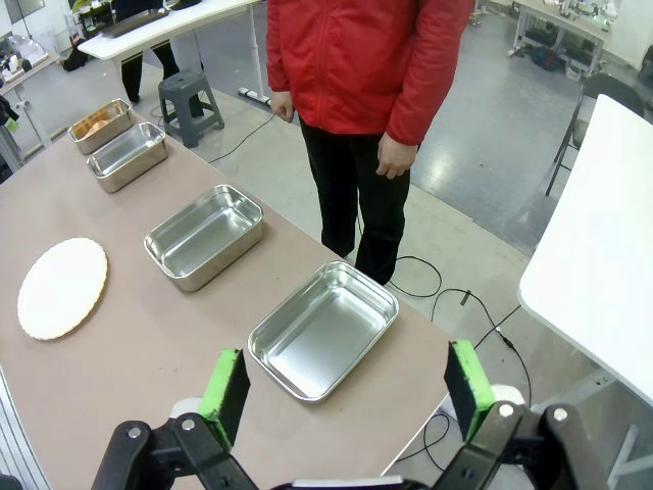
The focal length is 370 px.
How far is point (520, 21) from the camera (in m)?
3.215
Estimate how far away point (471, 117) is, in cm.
239.7
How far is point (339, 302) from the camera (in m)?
0.541
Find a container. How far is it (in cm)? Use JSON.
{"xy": [313, 339], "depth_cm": 50.8}
